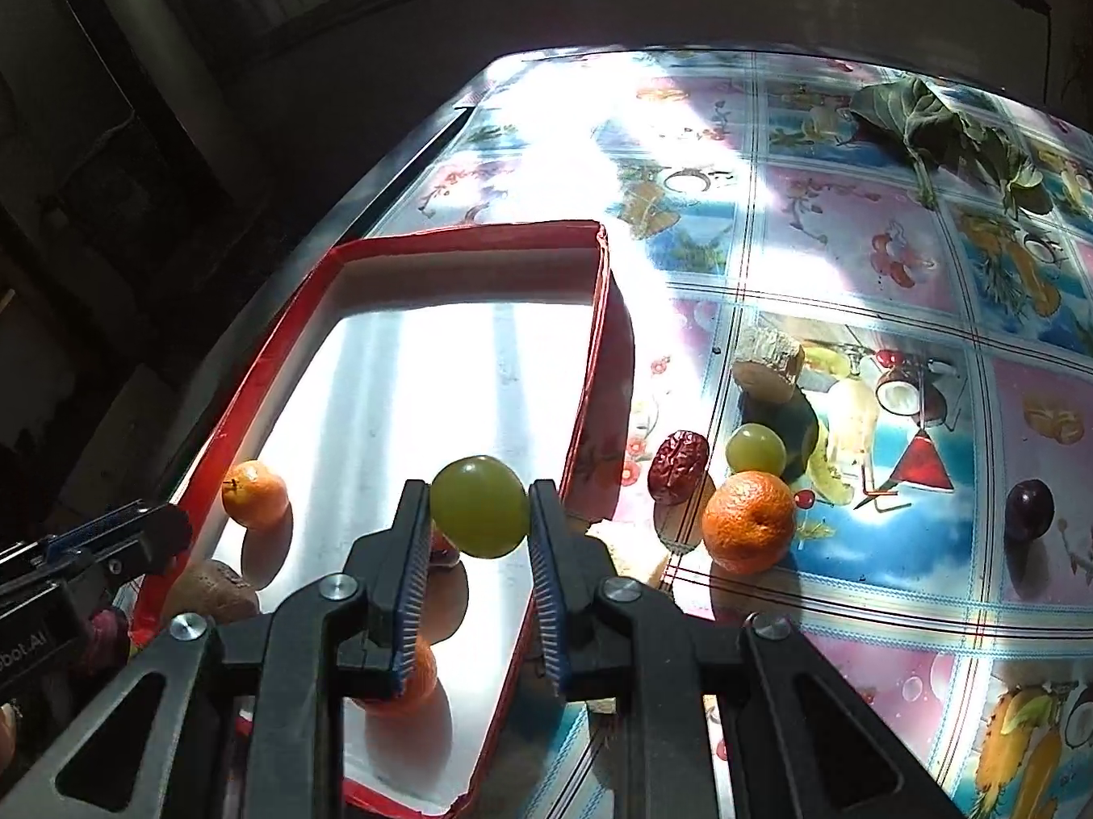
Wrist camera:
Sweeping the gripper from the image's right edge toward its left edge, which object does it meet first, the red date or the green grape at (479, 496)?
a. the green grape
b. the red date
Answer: b
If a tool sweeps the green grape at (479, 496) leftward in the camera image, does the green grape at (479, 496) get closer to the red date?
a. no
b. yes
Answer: a
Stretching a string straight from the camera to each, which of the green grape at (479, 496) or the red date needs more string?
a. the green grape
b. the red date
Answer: b
